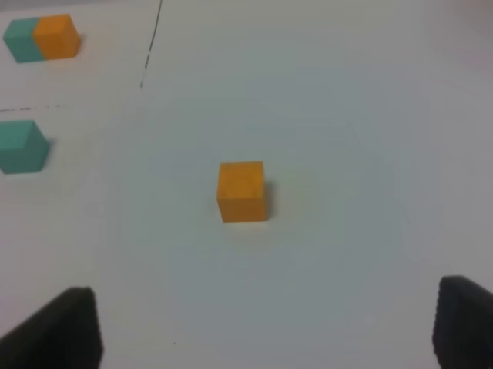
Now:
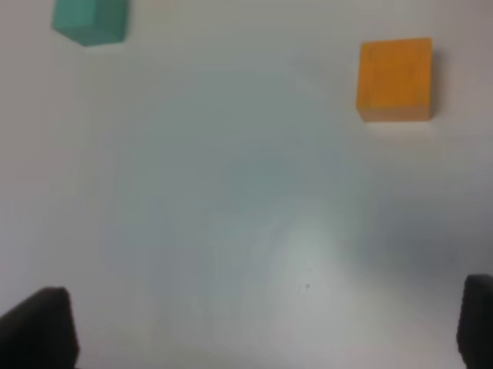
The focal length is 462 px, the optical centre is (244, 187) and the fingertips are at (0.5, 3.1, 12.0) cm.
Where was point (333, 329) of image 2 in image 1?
out of view
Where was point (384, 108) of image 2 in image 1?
[235, 200]
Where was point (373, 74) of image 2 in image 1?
[228, 180]
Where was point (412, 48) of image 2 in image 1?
[251, 167]
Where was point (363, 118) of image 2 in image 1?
[223, 218]
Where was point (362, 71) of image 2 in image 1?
[220, 178]
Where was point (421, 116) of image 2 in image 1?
[260, 216]
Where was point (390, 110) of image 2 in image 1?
[239, 203]
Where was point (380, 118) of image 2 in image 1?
[233, 215]
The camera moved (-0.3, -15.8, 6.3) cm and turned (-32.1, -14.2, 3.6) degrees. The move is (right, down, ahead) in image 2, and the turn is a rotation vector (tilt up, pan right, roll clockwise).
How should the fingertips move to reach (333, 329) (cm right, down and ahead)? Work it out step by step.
Match in image 1: out of view, so can't triangulate
Depth ≈ 30.3 cm
Right of the camera ≈ 5.7 cm
Down from the camera ≈ 9.2 cm
Offset = (right, down, depth) − fingertips = (5.7, 9.2, 30.3) − (0.5, 3.1, 12.0) = (5.2, 6.1, 18.3) cm
Between the fingers? no
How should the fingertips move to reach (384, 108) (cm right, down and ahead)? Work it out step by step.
Match in image 1: (235, 200)
Lens distortion: small
Corrected for the turn = (235, 200) rotated by (32.1, 14.2, -3.6) degrees = (354, -94)
Shift in y = -94 − 108 = -202 px
Pixels from centre = -94 − 187 = -281 px
Depth = (focal length × move down − pixels from centre × move ahead) / shift = (462 × (-15.8) − (-281) × 6.3) / (-202) = (-7299.6 − (-1770.3)) / (-202) = -5529.3 / (-202) = 27.4 cm
Right of the camera = (x − centre x) × depth / focal length = (384 − 244) × 27.4 / 462 = 8.3 cm
Down from the camera = (y − centre y) × depth / focal length = (108 − 187) × 27.4 / 462 = -4.7 cm
Offset = (right, down, depth) − fingertips = (8.3, -4.7, 27.4) − (0.5, 3.1, 12.0) = (7.8, -7.8, 15.4) cm
Between the fingers? no
